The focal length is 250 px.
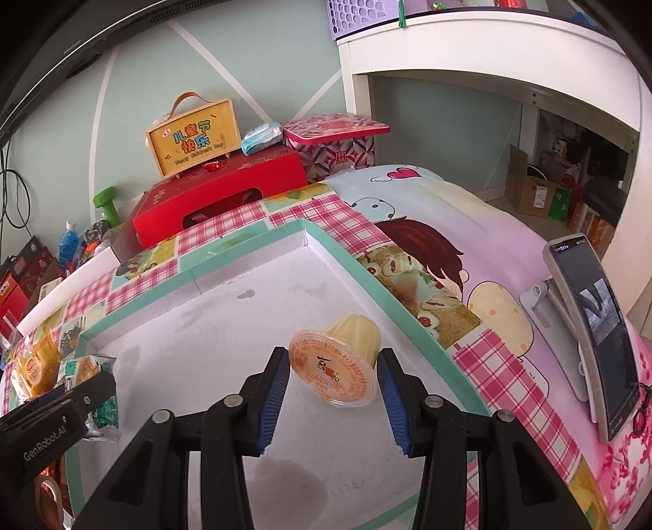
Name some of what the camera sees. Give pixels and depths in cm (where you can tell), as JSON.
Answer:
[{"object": "yellow jelly cup", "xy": [338, 367], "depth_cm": 11.1}, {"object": "stand", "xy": [558, 341]}]

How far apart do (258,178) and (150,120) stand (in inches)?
15.41

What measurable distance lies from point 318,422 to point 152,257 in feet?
0.999

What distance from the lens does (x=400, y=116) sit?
0.678 metres

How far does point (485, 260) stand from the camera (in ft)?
0.654

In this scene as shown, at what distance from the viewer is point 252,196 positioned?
415 millimetres

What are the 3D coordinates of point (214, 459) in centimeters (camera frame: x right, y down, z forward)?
(-3.0, 4.4, 4.8)

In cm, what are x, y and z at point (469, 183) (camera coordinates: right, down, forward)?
(67.8, -50.9, 101.2)

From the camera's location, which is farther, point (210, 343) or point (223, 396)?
point (210, 343)

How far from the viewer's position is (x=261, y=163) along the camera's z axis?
398 millimetres

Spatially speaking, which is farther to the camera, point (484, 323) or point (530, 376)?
point (484, 323)

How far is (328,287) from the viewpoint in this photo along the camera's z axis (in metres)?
0.208

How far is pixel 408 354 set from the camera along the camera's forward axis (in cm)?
14.8

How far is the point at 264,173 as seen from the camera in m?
0.407

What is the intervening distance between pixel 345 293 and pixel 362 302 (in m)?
0.019

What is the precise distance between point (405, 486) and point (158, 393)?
186 mm

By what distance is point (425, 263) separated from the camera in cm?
20.7
